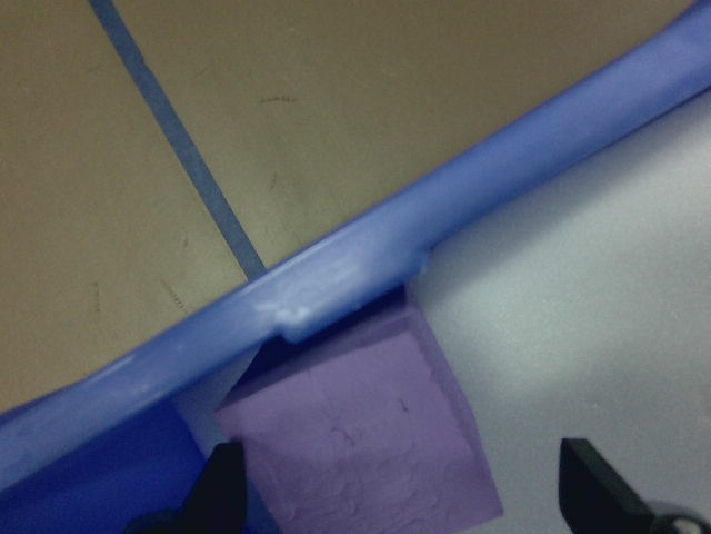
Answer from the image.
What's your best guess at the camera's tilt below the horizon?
81°
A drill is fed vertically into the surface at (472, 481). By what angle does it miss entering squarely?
11°
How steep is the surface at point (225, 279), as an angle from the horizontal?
0°
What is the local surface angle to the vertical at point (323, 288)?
87°
